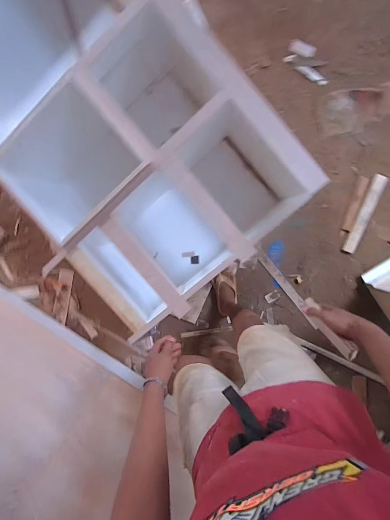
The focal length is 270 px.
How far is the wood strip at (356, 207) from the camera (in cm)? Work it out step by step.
Edges: (365, 176), (345, 232)
Actual size ≈ 27.6 cm
Size in the image = √((365 − 345)² + (232 − 176)²) = 59 px
Distance from the camera = focal length × actual size / size in the image = 270 × 27.6 / 59 = 126.3 cm
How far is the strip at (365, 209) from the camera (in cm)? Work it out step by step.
Edges: (383, 175), (345, 252)
Actual size ≈ 40.2 cm
Size in the image = √((383 − 345)² + (252 − 175)²) = 86 px
Distance from the camera = focal length × actual size / size in the image = 270 × 40.2 / 86 = 126.2 cm
